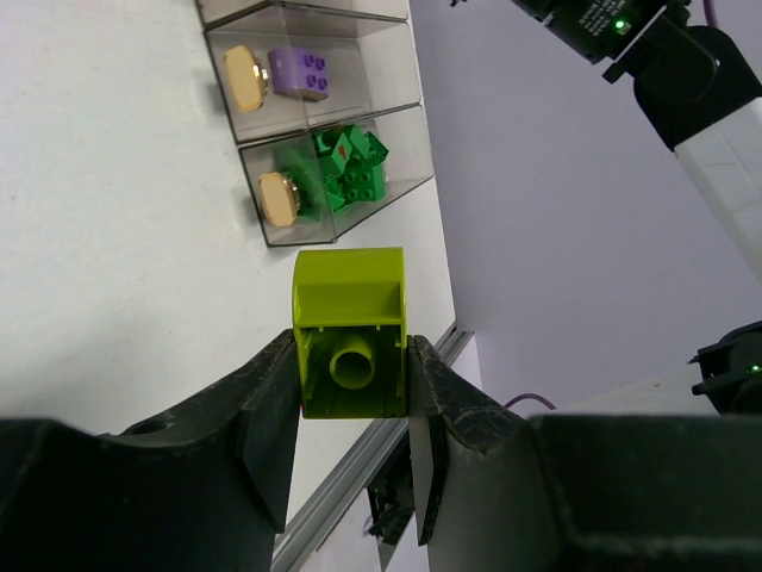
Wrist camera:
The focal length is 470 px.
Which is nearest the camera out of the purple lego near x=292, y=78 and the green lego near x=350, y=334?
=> green lego
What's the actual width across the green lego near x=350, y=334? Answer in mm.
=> 32
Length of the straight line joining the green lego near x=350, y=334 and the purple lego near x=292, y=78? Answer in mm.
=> 223
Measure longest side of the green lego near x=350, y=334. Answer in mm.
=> 51
